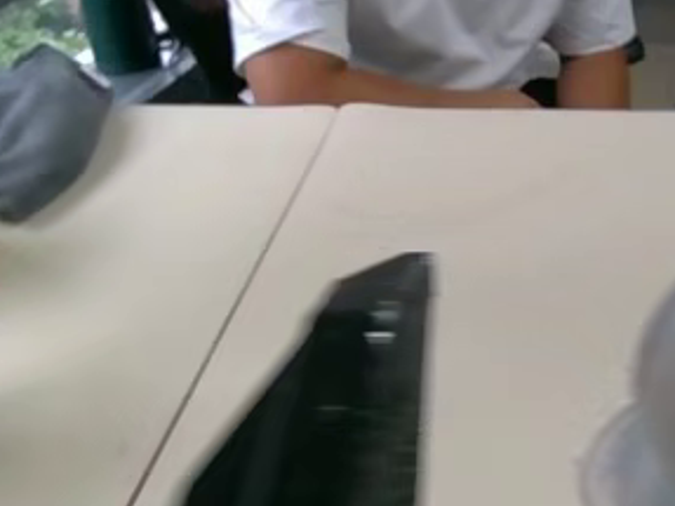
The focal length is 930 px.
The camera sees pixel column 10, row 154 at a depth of 60.4 cm.
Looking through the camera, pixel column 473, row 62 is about 101.9 cm away.
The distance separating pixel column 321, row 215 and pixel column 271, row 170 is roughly 6.8 cm.
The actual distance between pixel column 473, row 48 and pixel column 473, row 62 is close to 1.6 cm.
